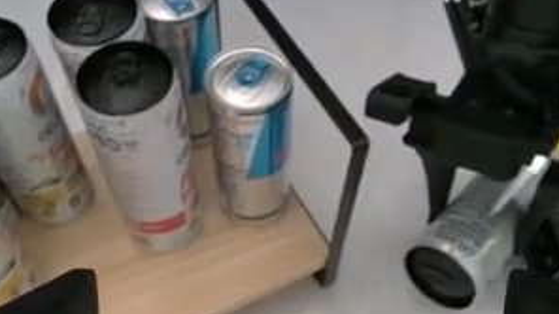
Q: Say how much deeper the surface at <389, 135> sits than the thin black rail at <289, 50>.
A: Roughly 0.184 m.
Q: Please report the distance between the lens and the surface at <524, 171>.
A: 0.467 m from the camera.
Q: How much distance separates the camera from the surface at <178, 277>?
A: Close to 0.426 m.
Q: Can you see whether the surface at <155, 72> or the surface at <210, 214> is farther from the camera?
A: That would be the surface at <210, 214>.
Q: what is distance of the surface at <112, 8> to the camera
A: The camera is 0.362 m from the surface at <112, 8>.
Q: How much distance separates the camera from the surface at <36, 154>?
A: Around 0.381 m.
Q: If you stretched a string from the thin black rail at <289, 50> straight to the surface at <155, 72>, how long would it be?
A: Best guess: 0.084 m.
